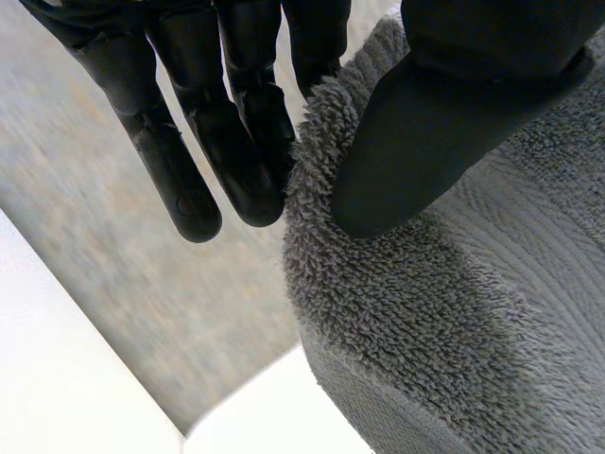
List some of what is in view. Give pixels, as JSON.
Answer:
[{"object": "towel", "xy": [454, 312]}]

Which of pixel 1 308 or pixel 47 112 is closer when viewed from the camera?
pixel 1 308

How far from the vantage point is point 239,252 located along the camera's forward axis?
28.06 inches

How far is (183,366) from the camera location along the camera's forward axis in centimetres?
70.4

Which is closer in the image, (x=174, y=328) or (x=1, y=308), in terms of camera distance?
(x=1, y=308)

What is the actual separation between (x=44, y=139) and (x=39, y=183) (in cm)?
7.8

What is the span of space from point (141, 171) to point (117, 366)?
0.347 metres

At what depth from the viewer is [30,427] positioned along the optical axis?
0.416 meters

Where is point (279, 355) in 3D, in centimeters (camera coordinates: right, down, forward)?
(-4.8, 24.8, 73.6)

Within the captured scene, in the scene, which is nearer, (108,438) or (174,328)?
(108,438)

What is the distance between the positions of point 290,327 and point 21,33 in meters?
0.705

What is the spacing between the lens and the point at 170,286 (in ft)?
2.272

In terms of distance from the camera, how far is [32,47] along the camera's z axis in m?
0.629

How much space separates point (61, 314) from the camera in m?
0.589

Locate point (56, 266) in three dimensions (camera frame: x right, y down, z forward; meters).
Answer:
(-0.438, 0.064, 0.651)

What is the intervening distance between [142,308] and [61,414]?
0.237m

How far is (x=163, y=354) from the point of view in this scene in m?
0.696

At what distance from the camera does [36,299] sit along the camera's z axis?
554 millimetres
